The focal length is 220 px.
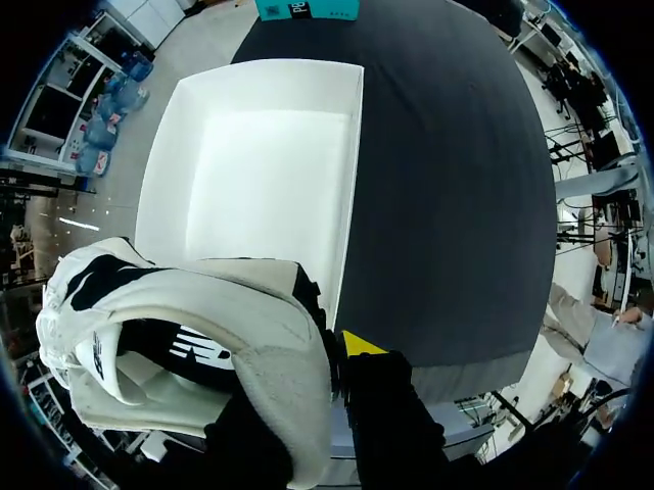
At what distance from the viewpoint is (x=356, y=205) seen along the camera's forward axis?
0.365 m

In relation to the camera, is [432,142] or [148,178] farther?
[432,142]

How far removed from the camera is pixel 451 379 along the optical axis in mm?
381

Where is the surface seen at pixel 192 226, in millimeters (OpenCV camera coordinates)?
(-260, -47, 365)

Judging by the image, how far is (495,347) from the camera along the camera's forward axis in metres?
0.377

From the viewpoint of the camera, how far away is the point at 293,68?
232 millimetres

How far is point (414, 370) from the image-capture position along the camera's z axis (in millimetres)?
379

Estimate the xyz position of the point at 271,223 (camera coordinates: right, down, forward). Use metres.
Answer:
(-0.094, -0.047, 0.365)

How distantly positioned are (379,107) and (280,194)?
26.7 centimetres

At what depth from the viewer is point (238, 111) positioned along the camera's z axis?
352mm

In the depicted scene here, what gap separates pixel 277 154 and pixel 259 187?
0.069 meters

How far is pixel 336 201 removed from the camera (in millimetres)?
363

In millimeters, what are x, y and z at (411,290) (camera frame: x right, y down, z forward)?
(158, 74, 371)

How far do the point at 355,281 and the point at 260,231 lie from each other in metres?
0.187

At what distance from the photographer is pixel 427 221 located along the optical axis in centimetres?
36.5

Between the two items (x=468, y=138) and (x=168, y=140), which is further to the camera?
(x=468, y=138)

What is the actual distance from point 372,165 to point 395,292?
0.232 meters

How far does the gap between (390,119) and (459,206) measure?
0.719 ft

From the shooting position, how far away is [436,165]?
36.1cm

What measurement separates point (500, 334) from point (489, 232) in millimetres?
262

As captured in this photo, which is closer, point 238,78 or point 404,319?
point 238,78
